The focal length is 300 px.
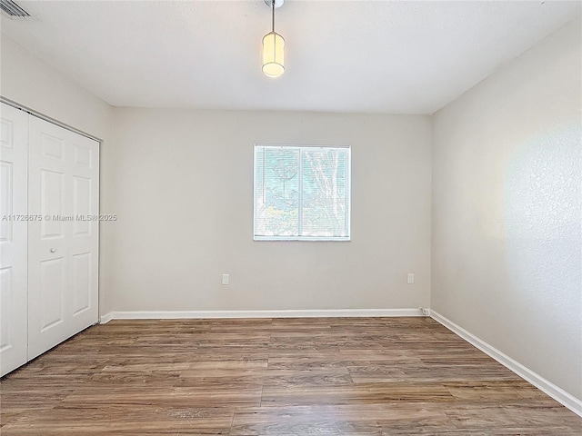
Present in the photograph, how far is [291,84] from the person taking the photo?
2873mm

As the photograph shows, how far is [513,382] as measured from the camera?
2.24 metres

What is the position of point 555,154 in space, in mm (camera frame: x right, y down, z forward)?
(1847, -442, 2074)

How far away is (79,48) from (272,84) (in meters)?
1.57

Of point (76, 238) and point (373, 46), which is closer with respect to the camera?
point (373, 46)

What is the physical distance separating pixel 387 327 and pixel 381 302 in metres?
0.41

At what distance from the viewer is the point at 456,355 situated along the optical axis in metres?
2.68

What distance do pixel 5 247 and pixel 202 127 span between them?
219 centimetres

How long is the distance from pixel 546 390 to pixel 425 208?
2120 millimetres

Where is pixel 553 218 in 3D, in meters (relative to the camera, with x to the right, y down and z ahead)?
(1.84, 0.00, 2.08)

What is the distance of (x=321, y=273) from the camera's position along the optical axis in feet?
12.1

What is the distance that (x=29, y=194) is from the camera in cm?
246

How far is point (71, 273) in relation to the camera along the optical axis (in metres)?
2.97

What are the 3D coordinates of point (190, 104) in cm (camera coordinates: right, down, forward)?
(-116, -132, 342)

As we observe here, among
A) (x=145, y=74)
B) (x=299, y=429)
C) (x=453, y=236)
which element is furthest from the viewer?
(x=453, y=236)

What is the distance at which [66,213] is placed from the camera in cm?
289

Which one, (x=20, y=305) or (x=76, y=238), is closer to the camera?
(x=20, y=305)

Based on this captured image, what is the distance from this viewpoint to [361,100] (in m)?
3.25

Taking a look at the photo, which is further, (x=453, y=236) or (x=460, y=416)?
(x=453, y=236)

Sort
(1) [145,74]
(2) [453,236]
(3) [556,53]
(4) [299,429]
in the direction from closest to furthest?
(4) [299,429] → (3) [556,53] → (1) [145,74] → (2) [453,236]

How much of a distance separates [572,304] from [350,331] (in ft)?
6.19

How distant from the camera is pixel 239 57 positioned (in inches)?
94.4

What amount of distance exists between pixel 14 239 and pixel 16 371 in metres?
1.05
